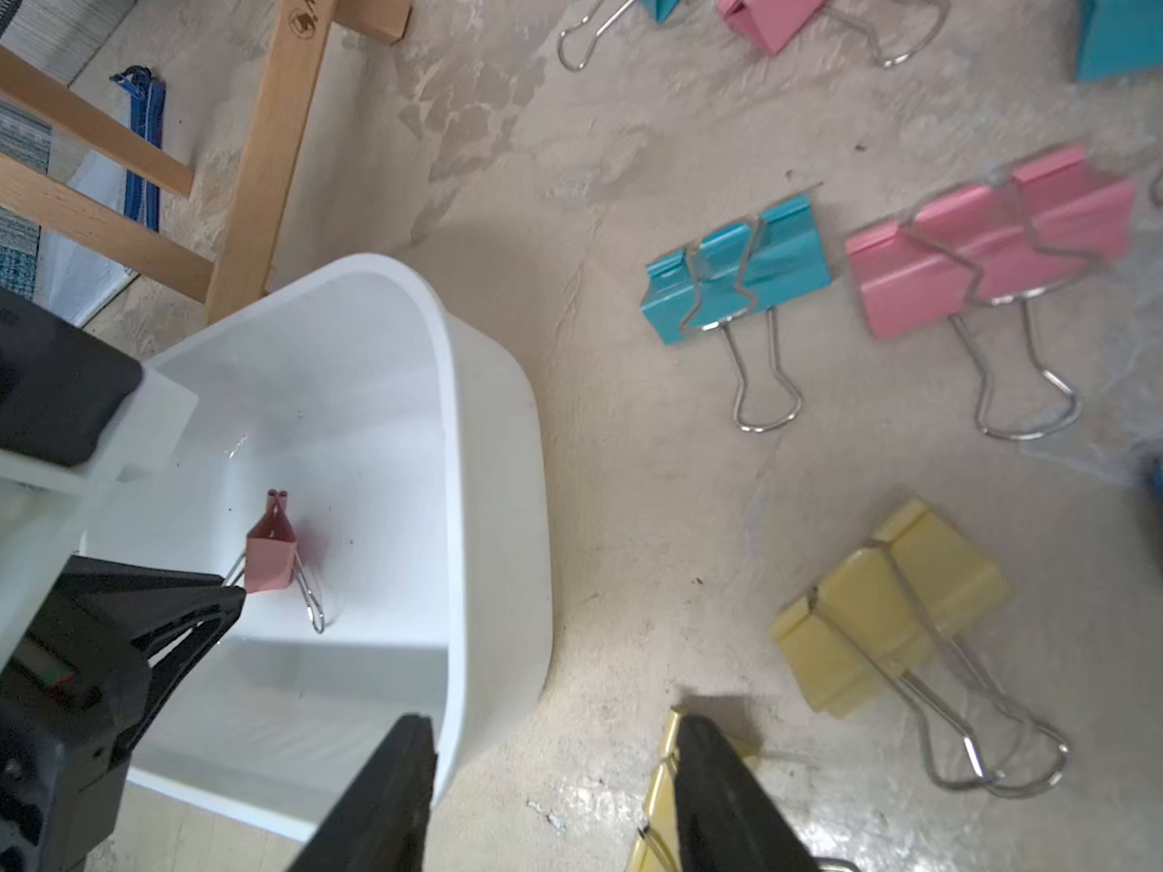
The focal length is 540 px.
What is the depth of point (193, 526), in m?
0.288
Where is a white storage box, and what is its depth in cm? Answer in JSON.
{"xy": [366, 406], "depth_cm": 26.2}
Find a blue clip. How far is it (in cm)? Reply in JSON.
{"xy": [1157, 16], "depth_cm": 11.7}
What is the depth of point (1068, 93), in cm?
13.5
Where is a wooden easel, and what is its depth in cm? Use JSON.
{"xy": [329, 2], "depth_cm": 23.3}
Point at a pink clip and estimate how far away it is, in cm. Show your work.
Pixel: (1029, 233)
Edge pixels: (972, 185), (1017, 295)
Size in the image = √((1017 − 972)² + (295 − 185)²) = 119 px
True size ≈ 2.9 cm
Depth = focal length × true size ÷ size in the image = 540 × 2.9 ÷ 119 = 13.2 cm
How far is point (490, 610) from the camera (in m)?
0.148
